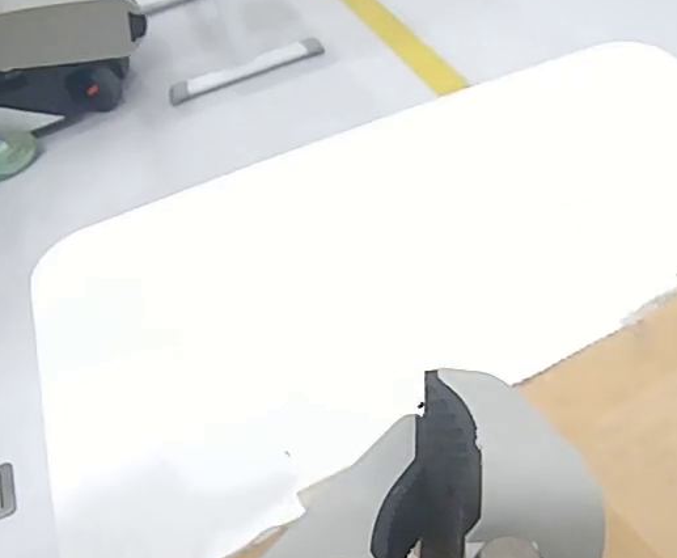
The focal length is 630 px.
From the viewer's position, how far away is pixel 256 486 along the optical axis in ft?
1.154

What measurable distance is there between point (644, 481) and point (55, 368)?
1.390 feet

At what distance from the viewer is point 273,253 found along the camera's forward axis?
497 millimetres

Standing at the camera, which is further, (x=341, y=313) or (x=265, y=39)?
(x=265, y=39)

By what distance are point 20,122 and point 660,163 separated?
1.876 meters

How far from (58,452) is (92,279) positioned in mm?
159

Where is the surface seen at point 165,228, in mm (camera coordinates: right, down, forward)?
(-140, -37, 551)

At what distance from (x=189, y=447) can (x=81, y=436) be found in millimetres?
76

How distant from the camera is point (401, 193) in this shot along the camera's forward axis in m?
0.518

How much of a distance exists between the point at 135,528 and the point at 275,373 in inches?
4.83

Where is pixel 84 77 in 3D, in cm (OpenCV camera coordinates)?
(-67.6, -51.9, 192.1)

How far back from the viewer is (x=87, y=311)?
0.498 meters

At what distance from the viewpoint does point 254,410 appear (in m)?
0.393

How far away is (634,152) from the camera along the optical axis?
1.623 feet

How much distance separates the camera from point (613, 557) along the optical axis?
0.400 ft

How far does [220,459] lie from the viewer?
0.373 m

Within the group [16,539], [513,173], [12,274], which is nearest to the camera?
[513,173]

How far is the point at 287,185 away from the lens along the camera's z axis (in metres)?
0.557

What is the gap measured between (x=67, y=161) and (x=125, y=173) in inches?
8.35

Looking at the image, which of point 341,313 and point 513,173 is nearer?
point 341,313

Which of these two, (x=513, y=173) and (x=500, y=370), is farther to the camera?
(x=513, y=173)

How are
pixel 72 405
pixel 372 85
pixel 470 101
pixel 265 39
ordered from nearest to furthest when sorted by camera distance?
pixel 72 405 < pixel 470 101 < pixel 372 85 < pixel 265 39

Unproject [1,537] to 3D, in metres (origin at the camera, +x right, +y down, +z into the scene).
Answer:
(-0.576, 0.434, 1.071)
